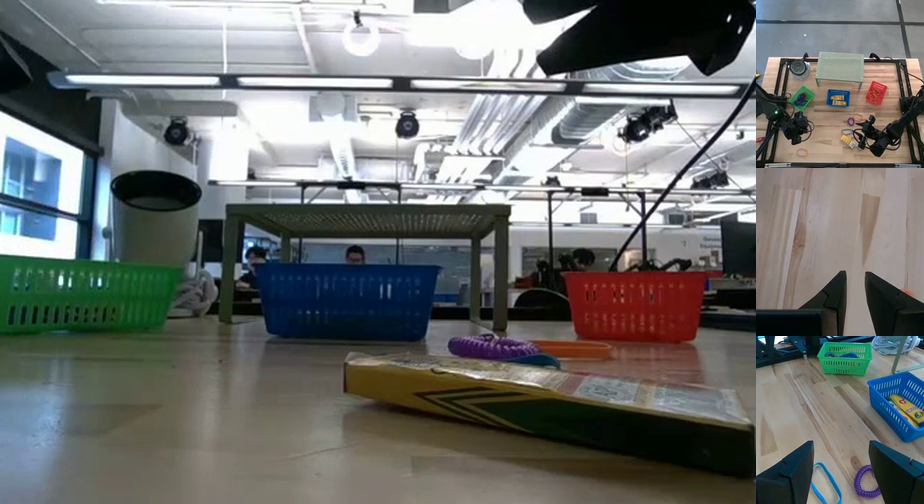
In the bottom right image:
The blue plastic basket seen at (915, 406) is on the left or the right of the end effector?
right
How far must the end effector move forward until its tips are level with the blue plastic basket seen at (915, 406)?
0.223 m
